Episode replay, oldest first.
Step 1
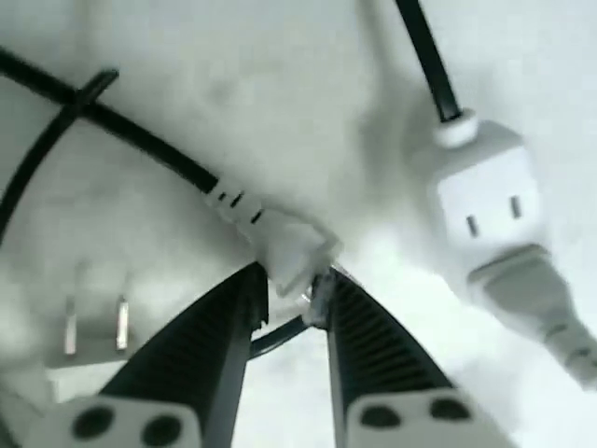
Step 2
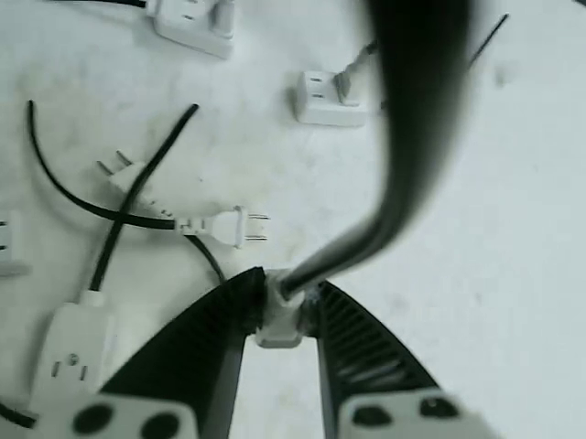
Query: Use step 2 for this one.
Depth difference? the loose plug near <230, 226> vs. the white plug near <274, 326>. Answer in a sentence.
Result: Along the optical axis, the loose plug near <230, 226> lies beyond the white plug near <274, 326> by 9.6 centimetres.
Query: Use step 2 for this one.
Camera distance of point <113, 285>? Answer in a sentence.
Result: The photo places point <113, 285> at a depth of 21.5 centimetres.
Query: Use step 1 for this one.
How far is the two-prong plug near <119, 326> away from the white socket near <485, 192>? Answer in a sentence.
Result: A string stretched from the two-prong plug near <119, 326> to the white socket near <485, 192> would measure 11.6 centimetres.
